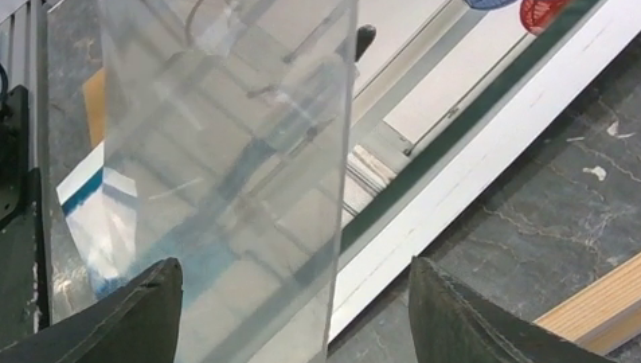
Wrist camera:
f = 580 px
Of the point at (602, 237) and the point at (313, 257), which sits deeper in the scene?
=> the point at (313, 257)
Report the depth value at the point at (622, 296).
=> 22.9 centimeters
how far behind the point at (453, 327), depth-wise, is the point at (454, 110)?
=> 21.6 centimeters
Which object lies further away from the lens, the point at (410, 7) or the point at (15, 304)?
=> the point at (15, 304)
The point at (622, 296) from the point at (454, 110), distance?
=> 13.2 centimeters
